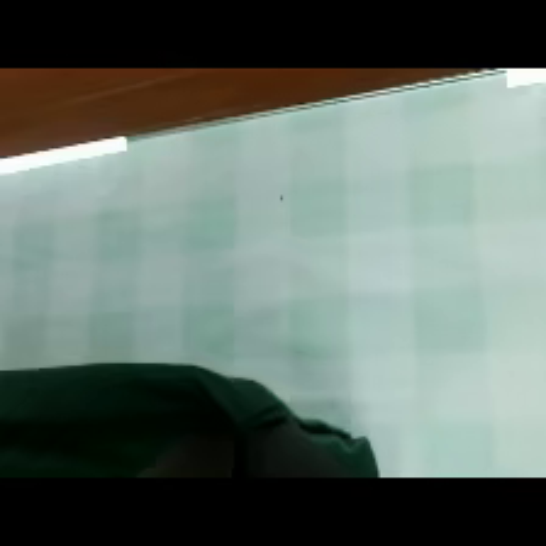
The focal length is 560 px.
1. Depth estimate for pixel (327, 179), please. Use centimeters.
Somewhere near 38.3 cm.
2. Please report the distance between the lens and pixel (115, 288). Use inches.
I'd estimate 16.7 in.
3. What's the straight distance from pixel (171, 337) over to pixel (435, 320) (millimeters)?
Estimated: 178 mm.
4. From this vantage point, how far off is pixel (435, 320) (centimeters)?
Approximately 33.7 cm.
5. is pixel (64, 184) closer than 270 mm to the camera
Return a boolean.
False
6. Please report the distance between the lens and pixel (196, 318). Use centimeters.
It's about 39.6 cm away.
